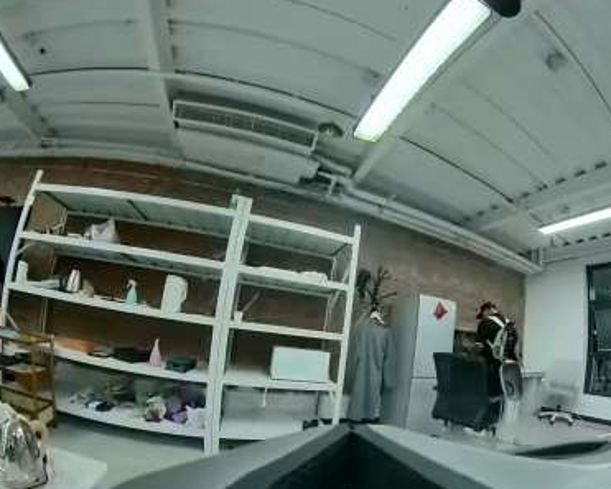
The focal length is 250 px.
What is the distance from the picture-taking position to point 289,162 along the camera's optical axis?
92.90 inches

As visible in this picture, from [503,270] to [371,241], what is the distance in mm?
2593

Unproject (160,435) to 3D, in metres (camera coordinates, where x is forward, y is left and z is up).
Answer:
(1.504, 1.227, -1.416)

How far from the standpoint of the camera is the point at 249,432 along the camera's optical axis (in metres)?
1.517

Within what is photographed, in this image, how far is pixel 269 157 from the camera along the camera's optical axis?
233.5 cm

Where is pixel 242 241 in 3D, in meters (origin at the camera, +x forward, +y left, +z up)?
(1.905, 0.469, 0.031)

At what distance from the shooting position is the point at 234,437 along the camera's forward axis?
1412 millimetres

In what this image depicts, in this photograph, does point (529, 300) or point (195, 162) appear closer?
point (195, 162)

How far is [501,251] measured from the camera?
295.1 centimetres

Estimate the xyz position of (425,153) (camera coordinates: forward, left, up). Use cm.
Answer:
(227.8, -113.4, 93.4)

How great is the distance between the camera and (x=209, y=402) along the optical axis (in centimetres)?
149.8

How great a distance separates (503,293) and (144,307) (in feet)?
15.367

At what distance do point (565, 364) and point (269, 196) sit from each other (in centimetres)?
469.1

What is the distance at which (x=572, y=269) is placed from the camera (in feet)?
9.118

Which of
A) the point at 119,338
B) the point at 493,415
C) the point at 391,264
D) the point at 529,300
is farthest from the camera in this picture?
the point at 529,300

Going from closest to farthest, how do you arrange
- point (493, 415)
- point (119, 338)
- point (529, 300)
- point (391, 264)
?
point (493, 415) < point (119, 338) < point (391, 264) < point (529, 300)

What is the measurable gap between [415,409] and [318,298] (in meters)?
1.474

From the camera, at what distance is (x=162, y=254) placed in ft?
5.742

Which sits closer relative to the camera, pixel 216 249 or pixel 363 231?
pixel 216 249

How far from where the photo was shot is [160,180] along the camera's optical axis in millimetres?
2547

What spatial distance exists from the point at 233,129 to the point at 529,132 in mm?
2465

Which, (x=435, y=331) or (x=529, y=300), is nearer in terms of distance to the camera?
(x=435, y=331)

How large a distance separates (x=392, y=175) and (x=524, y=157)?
138.1cm
